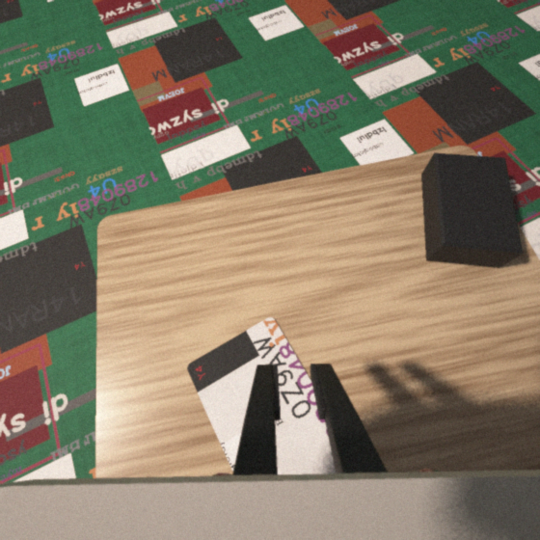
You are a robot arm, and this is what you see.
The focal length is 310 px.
- What is the forward (approach-axis) distance from the jaw tips to the block?
- 8.1 centimeters
- How would you describe where point (249, 123) is, relative to the fingers, on all three gripper axes?
- left by 2.0 centimeters, up by 8.6 centimeters and forward by 17.3 centimeters
- Checking alignment with the block: does the arm go left or right?
- right
